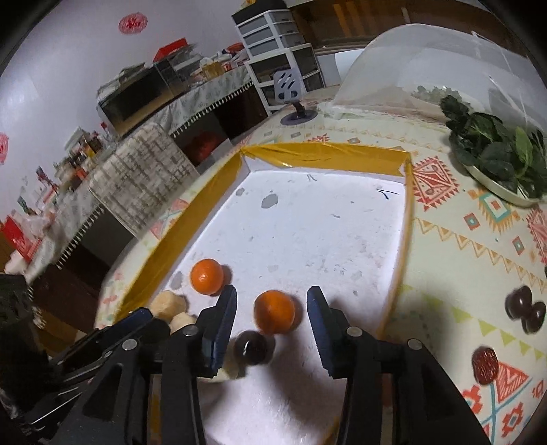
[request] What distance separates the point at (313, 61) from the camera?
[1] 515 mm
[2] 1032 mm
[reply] 2
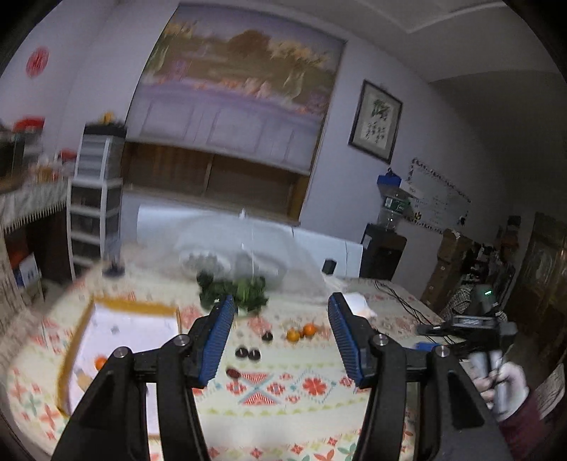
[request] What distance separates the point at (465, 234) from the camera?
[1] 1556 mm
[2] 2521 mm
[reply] 2
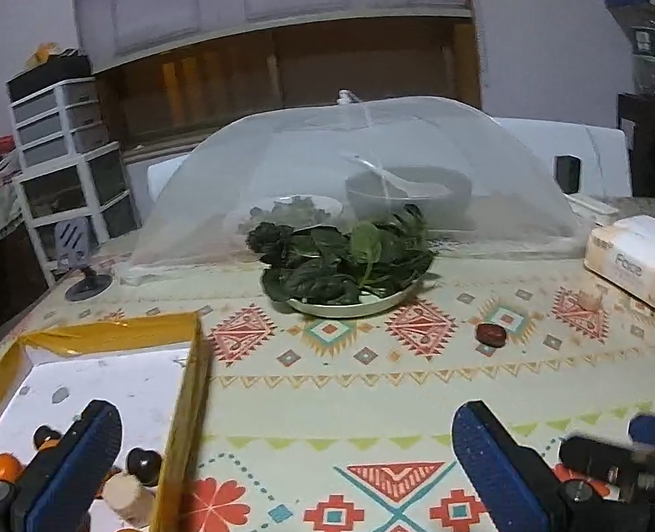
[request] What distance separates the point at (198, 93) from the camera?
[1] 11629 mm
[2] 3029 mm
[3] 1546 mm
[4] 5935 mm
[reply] 3
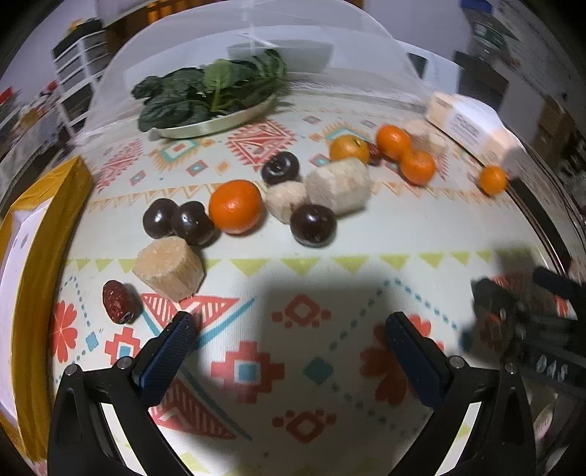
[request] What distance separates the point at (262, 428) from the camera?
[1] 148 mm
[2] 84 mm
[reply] 2
